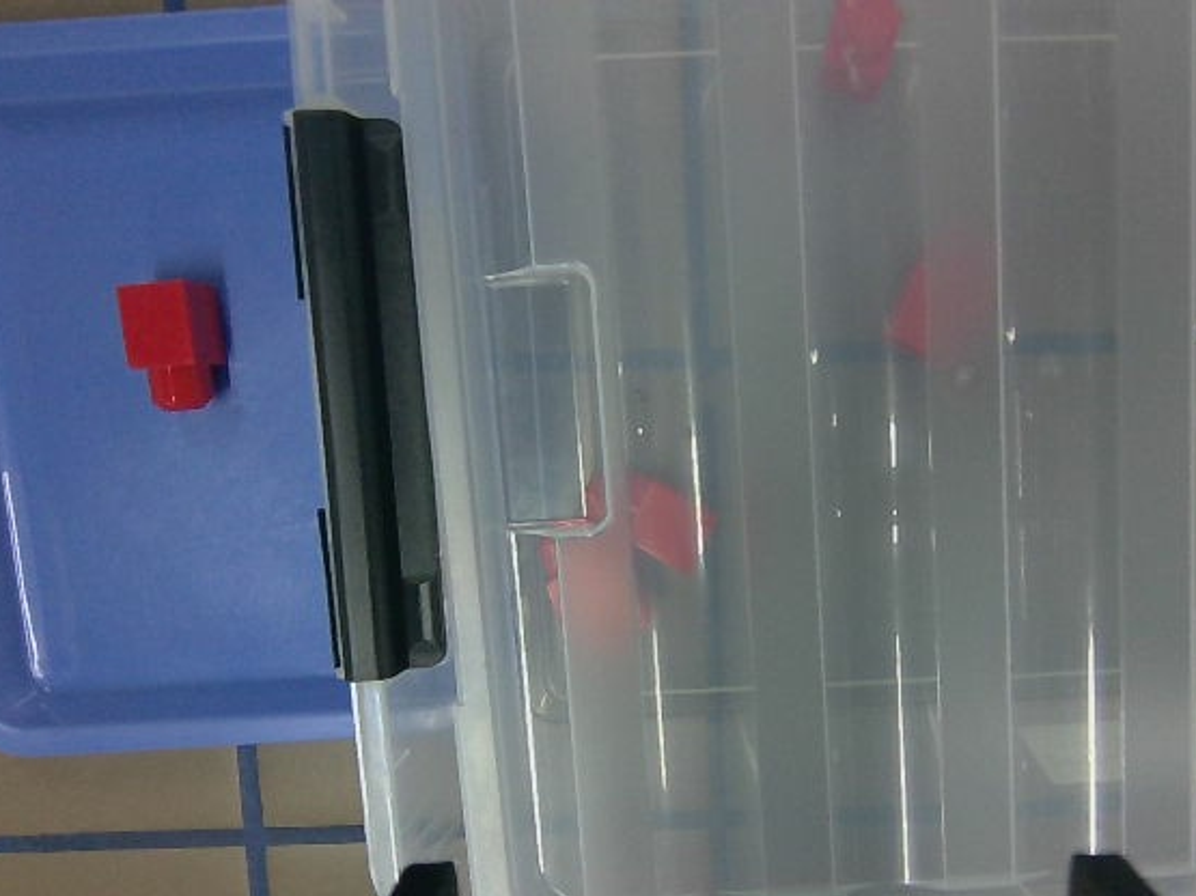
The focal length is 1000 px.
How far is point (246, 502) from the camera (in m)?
0.489
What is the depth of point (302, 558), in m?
0.493
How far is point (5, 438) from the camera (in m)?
0.485
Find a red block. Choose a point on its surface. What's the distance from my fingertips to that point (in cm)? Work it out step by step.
Where the fingertips would meet: at (757, 879), depth ≈ 16.0 cm
Red block: at (169, 317), depth ≈ 45.1 cm
Ahead = object depth - fingertip depth = 45.1 - 16.0 = 29.1 cm
Right of the fingertips ≈ -24.3 cm
Down from the fingertips ≈ -14.9 cm
Distance = sqrt(ahead^2 + right^2 + down^2) = sqrt(29.1^2 + (-24.3)^2 + (-14.9)^2) = 40.7 cm
